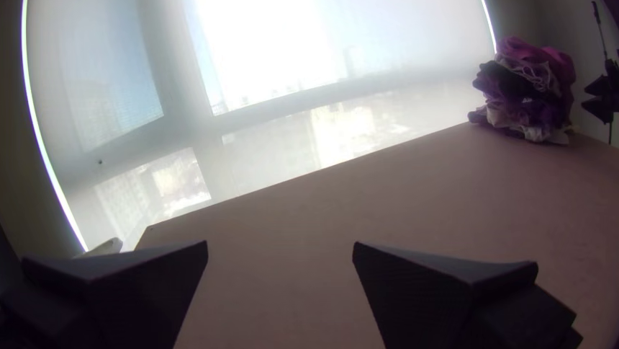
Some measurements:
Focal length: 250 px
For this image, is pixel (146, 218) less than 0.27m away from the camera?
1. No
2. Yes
1
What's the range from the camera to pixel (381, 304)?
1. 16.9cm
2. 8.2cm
2
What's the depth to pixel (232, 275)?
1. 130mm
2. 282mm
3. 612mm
2
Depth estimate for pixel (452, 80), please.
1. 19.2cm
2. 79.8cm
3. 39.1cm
2
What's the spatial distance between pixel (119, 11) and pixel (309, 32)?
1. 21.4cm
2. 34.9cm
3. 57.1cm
3
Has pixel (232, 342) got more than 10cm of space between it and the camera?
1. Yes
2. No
1
